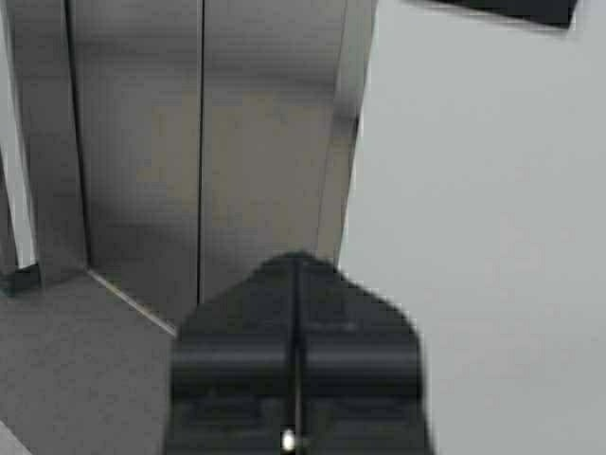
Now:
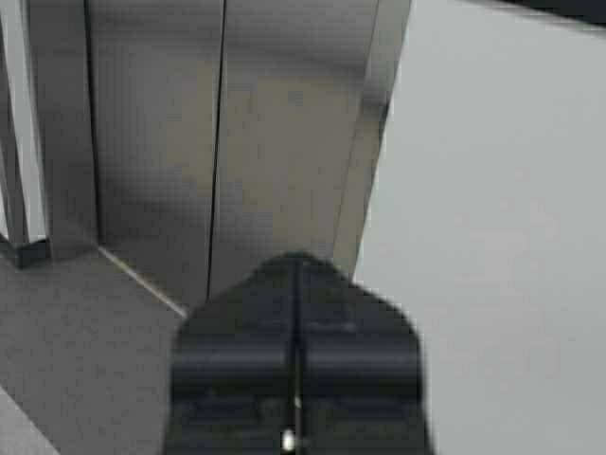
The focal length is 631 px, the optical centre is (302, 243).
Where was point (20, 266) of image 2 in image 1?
[12, 291]
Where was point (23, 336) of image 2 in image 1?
[15, 362]
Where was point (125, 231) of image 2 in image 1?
[114, 253]
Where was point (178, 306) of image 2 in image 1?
[171, 328]
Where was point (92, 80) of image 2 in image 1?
[75, 105]
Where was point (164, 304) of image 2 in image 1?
[155, 324]
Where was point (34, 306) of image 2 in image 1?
[26, 332]
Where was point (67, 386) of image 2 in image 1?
[60, 410]
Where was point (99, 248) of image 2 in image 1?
[89, 272]
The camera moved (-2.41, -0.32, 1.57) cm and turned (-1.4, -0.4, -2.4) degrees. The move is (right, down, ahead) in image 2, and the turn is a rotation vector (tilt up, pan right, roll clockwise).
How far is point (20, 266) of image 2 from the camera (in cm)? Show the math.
Match in image 1: (12, 291)
Lens distortion: small
Without the rotation = (12, 291) rotated by (1.4, 0.4, 2.4) degrees = (16, 263)
Shift in x = 16 - 20 = -4 px, too small to triangulate
Depth by eye ~ 188.9 cm
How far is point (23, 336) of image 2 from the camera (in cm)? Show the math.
Match in image 1: (15, 362)
Lens distortion: small
Without the rotation = (15, 362) rotated by (1.4, 0.4, 2.4) degrees = (17, 334)
Shift in x = 17 - 23 = -6 px, too small to triangulate
Depth by eye ~ 166.6 cm
